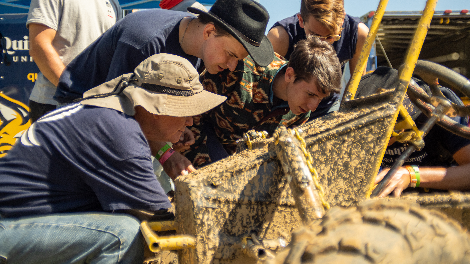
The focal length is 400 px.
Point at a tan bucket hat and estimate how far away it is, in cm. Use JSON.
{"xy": [157, 88], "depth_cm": 100.3}
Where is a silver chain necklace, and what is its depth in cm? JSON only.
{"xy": [184, 33], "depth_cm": 133.5}
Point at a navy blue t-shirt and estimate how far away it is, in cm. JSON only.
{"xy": [122, 50], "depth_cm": 125.9}
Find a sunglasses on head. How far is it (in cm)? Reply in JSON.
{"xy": [328, 37], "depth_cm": 155.4}
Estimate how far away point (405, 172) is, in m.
1.24
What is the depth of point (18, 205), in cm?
94.3
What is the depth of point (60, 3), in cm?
141.7
